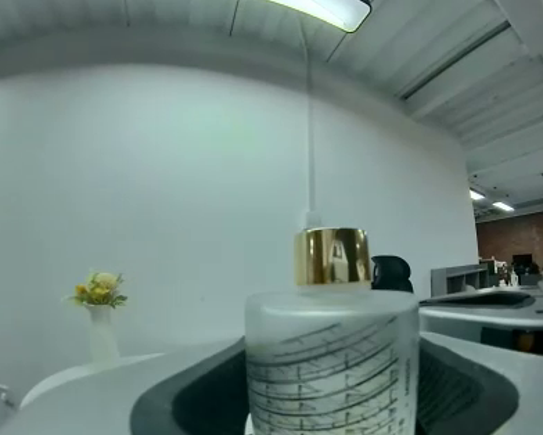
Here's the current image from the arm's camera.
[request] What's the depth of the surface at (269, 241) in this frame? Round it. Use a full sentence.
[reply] The image puts the surface at (269, 241) at a depth of 101 centimeters.
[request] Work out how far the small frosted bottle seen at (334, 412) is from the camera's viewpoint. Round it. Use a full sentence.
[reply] The distance between the lens and the small frosted bottle seen at (334, 412) is 5 centimeters.
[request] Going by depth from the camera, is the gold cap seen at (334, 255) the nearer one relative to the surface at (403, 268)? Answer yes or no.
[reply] yes
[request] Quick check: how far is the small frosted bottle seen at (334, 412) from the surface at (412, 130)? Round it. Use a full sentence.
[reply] The straight-line distance between the small frosted bottle seen at (334, 412) and the surface at (412, 130) is 201 centimeters.
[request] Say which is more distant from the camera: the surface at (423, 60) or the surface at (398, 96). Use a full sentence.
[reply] In terms of distance to the camera, between the surface at (423, 60) and the surface at (398, 96) the larger belongs to the surface at (398, 96).
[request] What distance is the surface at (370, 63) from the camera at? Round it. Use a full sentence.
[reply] The distance between the lens and the surface at (370, 63) is 134 centimeters.
